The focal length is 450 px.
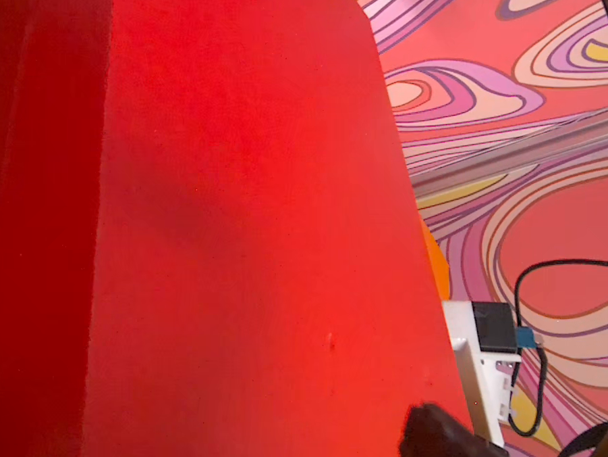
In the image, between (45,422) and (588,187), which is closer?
(45,422)

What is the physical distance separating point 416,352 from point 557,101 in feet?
1.894

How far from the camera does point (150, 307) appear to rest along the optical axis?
9.8cm

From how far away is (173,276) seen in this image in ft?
0.352

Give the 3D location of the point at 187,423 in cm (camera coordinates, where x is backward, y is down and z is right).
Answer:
(-10.2, 4.0, -2.6)

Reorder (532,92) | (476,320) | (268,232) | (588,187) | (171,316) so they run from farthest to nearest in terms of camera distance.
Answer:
(588,187), (532,92), (476,320), (268,232), (171,316)

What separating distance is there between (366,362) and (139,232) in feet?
0.398

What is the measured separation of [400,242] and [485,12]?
1.147 ft

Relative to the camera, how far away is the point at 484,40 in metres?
0.555

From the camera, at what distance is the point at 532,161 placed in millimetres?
803

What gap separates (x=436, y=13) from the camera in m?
0.496

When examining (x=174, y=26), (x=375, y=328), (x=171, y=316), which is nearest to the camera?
(x=171, y=316)

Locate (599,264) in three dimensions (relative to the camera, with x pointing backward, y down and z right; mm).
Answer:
(-747, 37, 373)

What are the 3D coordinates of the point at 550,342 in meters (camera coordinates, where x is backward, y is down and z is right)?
(-0.761, 0.138, 0.318)

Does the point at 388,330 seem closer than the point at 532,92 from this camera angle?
Yes

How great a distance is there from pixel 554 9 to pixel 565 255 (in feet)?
1.160

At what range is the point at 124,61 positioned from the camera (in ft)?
0.349

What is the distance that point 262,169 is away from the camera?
0.520 feet

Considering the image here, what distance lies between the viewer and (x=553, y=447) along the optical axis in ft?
2.427

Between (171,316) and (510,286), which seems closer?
(171,316)

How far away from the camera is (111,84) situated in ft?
0.330

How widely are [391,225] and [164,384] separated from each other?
18.2 cm

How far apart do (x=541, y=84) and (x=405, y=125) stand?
0.160m
